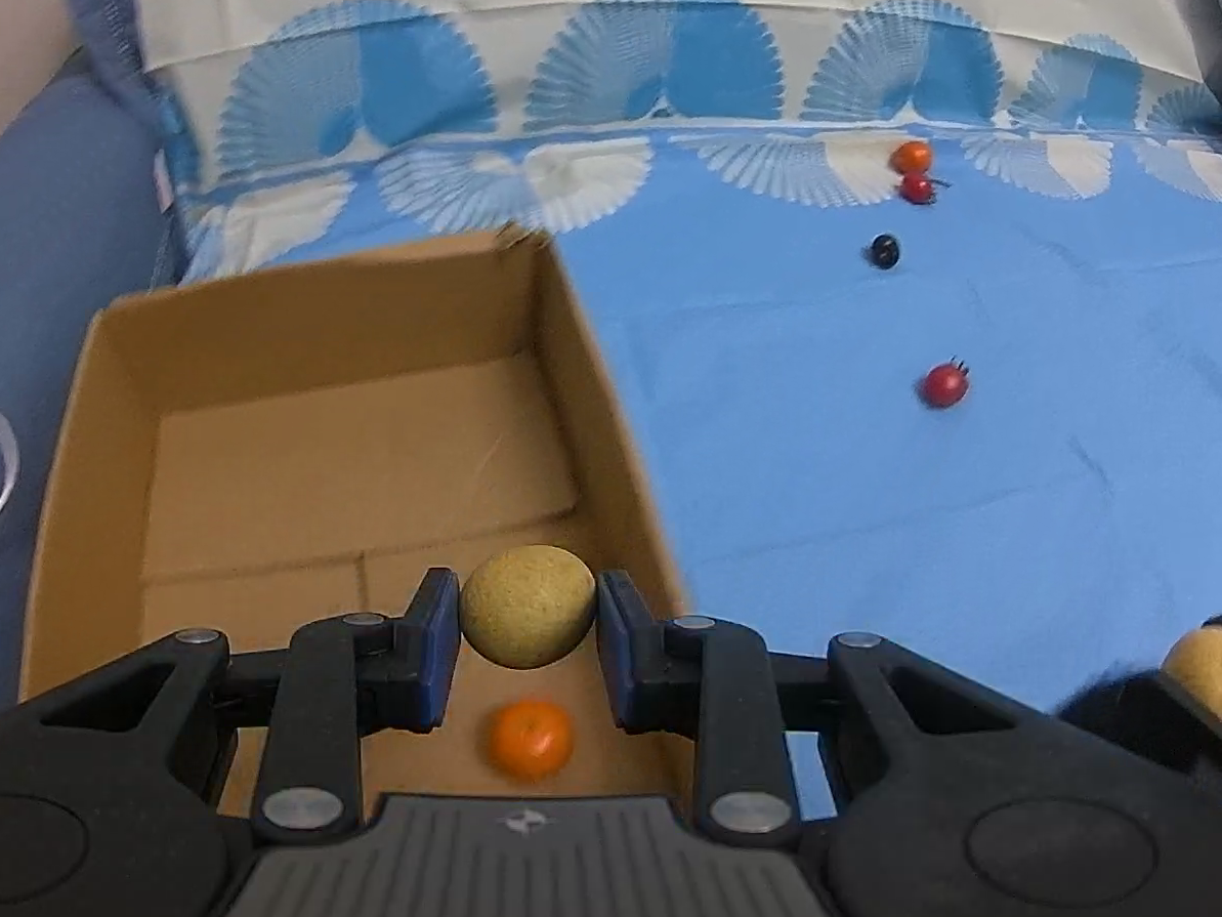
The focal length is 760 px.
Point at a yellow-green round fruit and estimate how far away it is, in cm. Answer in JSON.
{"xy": [527, 603], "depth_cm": 13.5}
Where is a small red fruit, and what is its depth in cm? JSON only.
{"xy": [947, 381], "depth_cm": 49.1}
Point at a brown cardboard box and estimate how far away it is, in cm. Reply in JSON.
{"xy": [276, 446], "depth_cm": 47.1}
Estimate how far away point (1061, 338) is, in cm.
53.5
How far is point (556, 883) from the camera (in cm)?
5.1
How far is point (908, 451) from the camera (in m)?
0.477
